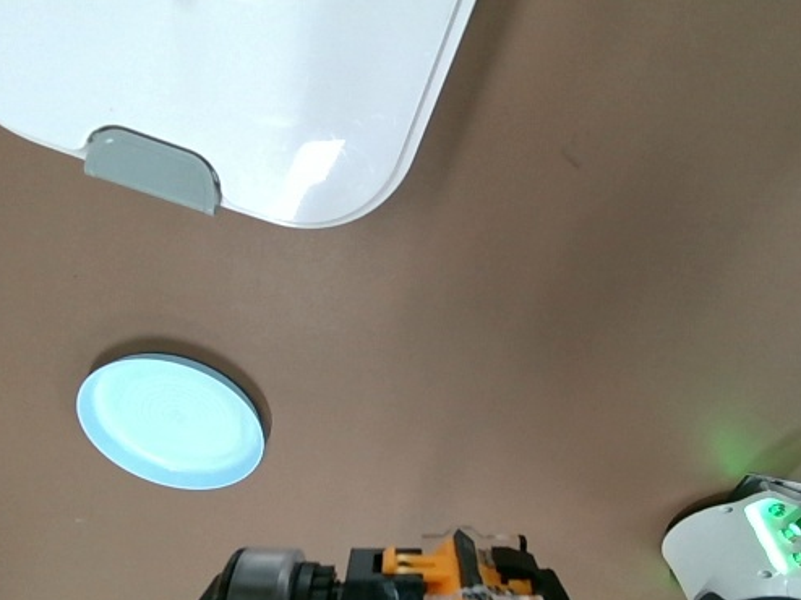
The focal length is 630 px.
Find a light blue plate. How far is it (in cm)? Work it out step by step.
Location: (161, 414)
Edge pixels: (79, 390), (264, 451)
Span in the image = √((264 - 79)² + (451 - 390)²) = 195 px
True span ≈ 18.8 cm
Depth = focal length · true span / span in the image = 630 · 18.8 / 195 = 60.7 cm
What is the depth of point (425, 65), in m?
0.275
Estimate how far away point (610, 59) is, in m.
0.412
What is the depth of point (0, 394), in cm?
63.3
